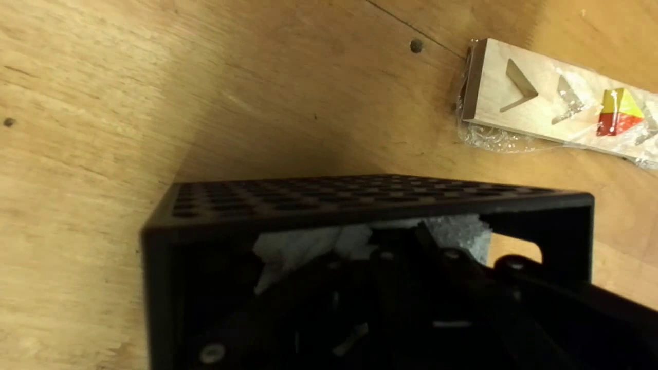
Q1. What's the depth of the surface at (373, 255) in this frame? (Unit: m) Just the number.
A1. 0.126

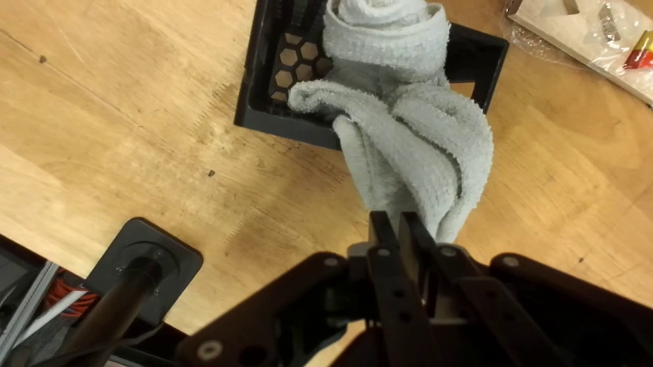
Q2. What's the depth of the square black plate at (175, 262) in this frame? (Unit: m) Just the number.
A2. 0.336

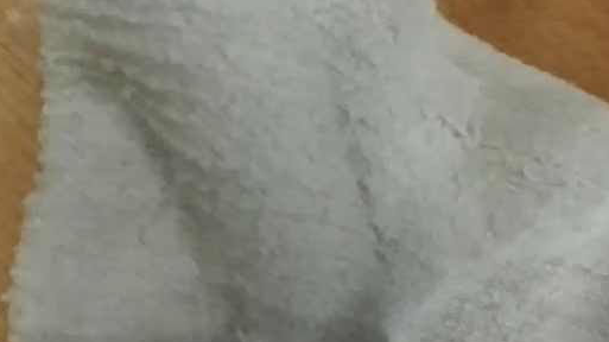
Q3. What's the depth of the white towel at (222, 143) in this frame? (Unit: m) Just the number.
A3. 0.160

